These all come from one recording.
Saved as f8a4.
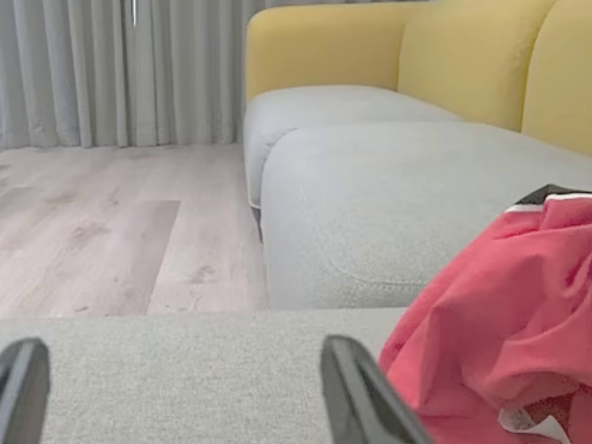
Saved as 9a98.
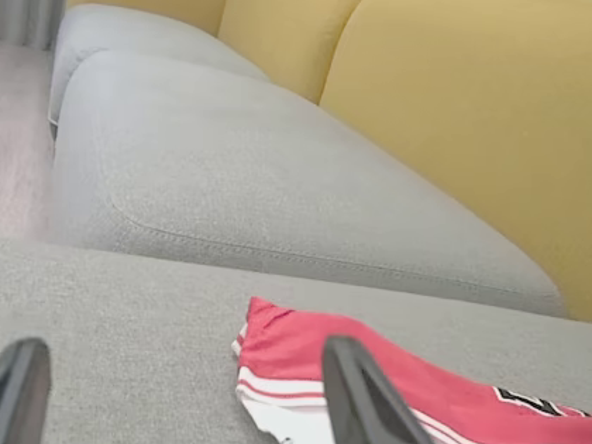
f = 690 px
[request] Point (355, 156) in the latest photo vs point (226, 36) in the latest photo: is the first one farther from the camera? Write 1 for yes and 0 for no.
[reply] 0
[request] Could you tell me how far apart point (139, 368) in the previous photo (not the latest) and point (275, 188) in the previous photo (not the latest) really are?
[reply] ~99 centimeters
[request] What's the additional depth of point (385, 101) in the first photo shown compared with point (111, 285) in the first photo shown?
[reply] ~57 centimeters
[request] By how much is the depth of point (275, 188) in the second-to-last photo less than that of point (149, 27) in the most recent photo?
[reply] 74 centimeters
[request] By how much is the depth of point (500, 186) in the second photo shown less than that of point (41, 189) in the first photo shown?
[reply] 161 centimeters
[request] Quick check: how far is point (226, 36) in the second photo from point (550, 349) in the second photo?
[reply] ~232 centimeters
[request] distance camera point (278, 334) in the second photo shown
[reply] ~33 centimeters
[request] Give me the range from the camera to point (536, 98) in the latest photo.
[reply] ~104 centimeters
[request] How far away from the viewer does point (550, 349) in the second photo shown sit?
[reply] ~50 centimeters
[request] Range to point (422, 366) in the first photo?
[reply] ~29 centimeters
